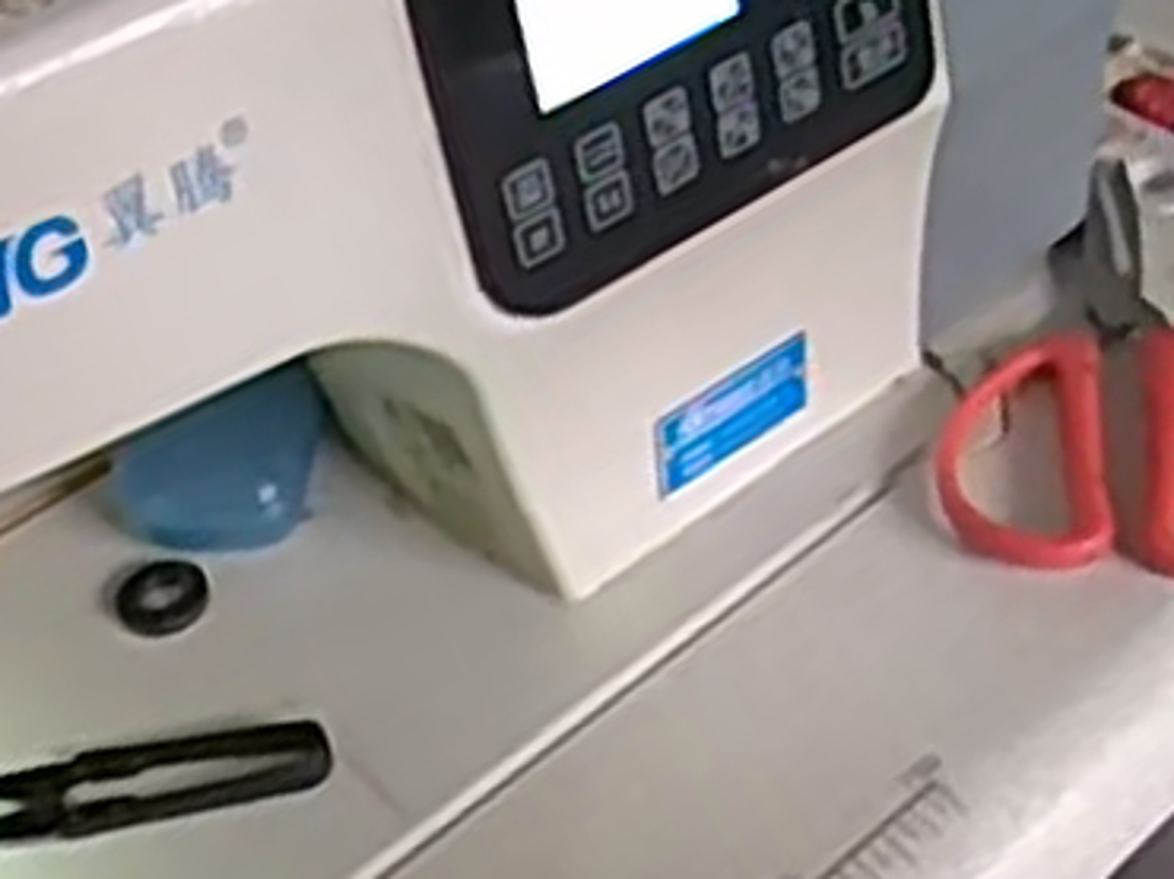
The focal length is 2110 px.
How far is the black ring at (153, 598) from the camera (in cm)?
59.6
